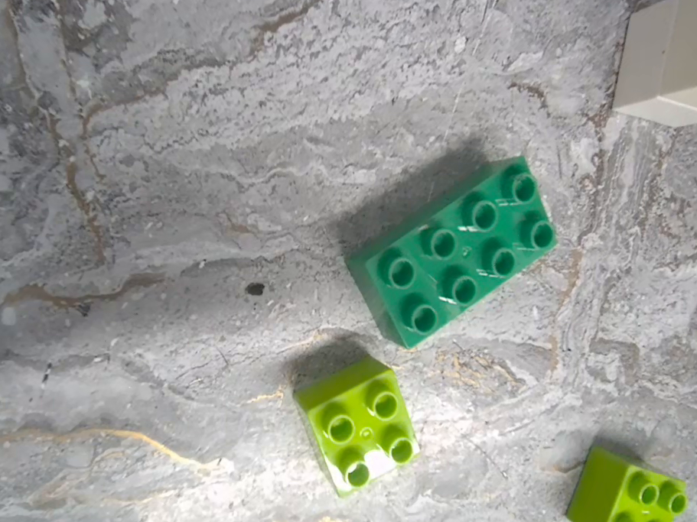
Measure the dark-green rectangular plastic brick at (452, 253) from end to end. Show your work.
Actual size ≈ 6.1 cm
Opposite edges: (371, 309), (539, 195)
Size in the image = √((539 - 371)² + (309 - 195)²) = 203 px
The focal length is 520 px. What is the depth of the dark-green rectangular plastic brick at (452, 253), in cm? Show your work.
Distance = focal length × actual size / size in the image = 520 × 6.1 / 203 = 15.6 cm
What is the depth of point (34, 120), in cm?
14.4
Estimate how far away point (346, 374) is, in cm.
17.1
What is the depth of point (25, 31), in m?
0.140
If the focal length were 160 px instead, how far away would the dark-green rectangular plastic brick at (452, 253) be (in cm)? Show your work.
Distance = focal length × actual size / size in the image = 160 × 6.1 / 203 = 4.8 cm
